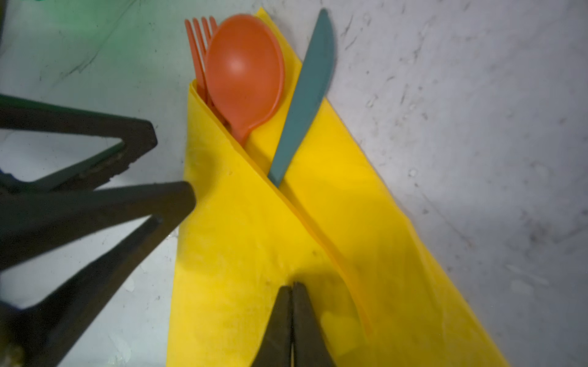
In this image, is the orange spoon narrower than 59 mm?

yes

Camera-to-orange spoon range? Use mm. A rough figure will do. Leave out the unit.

94

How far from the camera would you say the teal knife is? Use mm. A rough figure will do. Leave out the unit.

92

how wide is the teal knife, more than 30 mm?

no

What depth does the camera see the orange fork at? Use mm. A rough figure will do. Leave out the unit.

115

